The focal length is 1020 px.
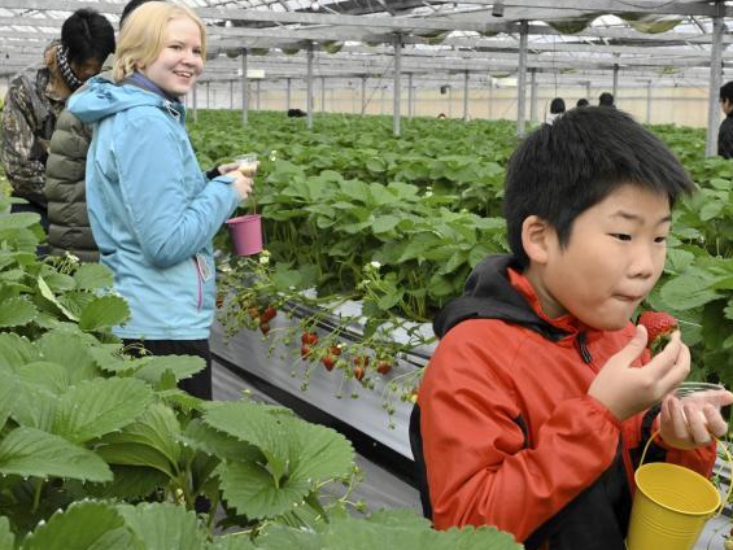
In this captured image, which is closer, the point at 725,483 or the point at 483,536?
the point at 483,536

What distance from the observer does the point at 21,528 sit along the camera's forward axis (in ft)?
3.82

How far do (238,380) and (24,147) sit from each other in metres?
1.63

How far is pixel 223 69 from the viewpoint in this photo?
35.3 meters

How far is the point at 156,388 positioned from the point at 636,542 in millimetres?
737

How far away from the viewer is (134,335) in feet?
10.4

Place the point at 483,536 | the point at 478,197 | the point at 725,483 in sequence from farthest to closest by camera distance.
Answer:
the point at 478,197 → the point at 725,483 → the point at 483,536

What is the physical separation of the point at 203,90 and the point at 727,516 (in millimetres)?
57139

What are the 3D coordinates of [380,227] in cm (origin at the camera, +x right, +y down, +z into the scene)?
(6, -19, 402)

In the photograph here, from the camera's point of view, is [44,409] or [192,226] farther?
[192,226]

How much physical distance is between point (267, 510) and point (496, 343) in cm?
60

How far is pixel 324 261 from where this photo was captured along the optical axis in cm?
500

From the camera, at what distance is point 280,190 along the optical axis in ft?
18.5

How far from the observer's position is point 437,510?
151 cm

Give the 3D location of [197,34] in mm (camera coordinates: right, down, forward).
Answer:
(-504, -719, 3077)

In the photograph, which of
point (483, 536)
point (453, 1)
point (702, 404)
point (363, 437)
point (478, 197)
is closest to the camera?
point (483, 536)

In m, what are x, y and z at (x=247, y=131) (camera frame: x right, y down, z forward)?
(-1.57, -1.89, 13.52)

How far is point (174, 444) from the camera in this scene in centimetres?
124

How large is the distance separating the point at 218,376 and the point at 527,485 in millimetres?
4290

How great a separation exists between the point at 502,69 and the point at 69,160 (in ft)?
93.0

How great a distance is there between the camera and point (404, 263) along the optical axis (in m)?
4.13

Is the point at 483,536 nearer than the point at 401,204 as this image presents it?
Yes

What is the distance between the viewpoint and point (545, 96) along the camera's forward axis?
1668 inches
